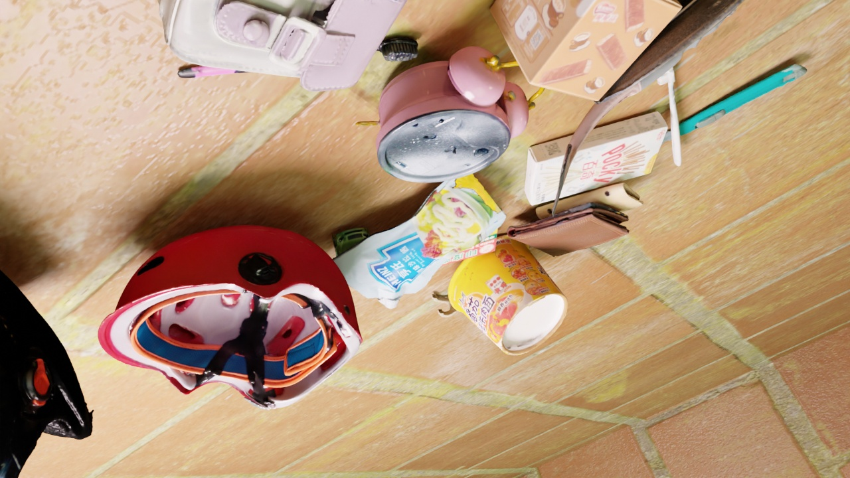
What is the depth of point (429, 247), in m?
0.68
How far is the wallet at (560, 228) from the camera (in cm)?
77.6
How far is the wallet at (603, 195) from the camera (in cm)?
78.0
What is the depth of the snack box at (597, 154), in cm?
70.7
